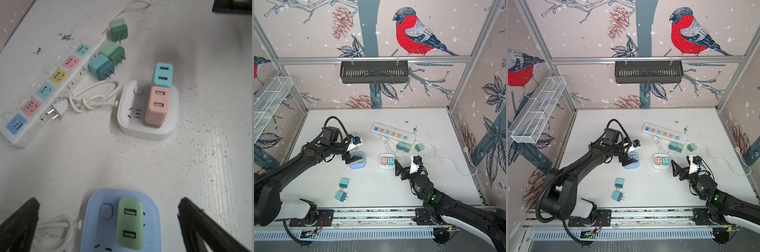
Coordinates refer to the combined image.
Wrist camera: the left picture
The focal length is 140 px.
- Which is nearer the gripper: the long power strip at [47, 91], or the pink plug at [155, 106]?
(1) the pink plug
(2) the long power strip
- 1
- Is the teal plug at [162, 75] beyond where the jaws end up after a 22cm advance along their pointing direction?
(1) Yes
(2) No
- 2
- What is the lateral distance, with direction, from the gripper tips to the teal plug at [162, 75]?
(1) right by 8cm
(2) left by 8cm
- 1
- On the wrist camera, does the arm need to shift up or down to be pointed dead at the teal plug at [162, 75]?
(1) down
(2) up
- 2
